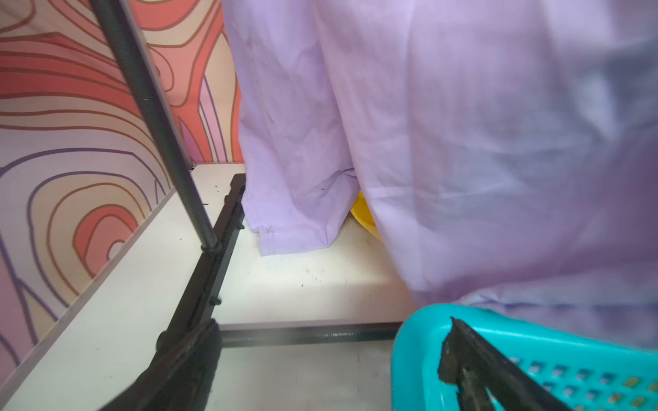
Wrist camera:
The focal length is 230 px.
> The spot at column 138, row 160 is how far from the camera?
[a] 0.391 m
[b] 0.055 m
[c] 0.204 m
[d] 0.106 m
[a]
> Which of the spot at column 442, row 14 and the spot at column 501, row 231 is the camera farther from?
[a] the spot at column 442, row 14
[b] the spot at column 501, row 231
[b]
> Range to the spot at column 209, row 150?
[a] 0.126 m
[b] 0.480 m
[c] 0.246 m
[b]
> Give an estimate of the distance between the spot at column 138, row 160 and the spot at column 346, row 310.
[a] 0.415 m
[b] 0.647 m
[a]
